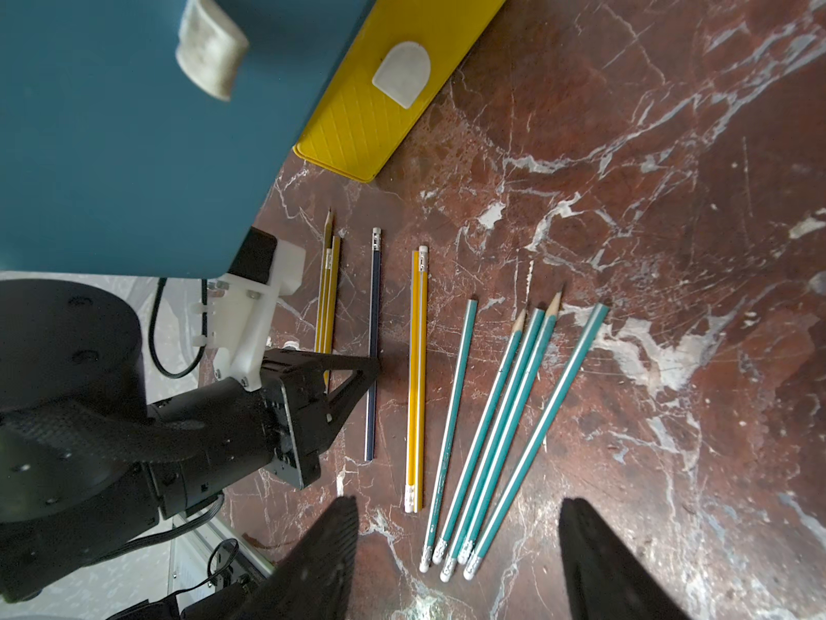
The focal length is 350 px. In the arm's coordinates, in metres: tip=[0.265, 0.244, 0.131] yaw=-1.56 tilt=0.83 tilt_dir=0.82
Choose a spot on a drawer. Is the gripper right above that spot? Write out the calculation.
Drawer: pixel (107, 134)
Spot straight below the gripper: (599, 425)
Error right in the image ≈ -0.071 m
Error up in the image ≈ 0.095 m
Image right, in the arm's axes = (cos(yaw), sin(yaw)) = (cos(-1.56), sin(-1.56)) = (0.011, -1.000)
Image up, in the arm's axes = (-sin(yaw), cos(yaw)) = (1.000, 0.011)
Move = error right × image right + error up × image up = -0.071 × (0.011, -1.000) + 0.095 × (1.000, 0.011) = (0.094, 0.072) m
New position = tip + move = (0.265, 0.244) + (0.094, 0.072) = (0.359, 0.316) m
Distance to move = √(0.094² + 0.072²) = 0.118 m
Lined up (within 0.02 m)? 0.118 ≥ 0.02, so no
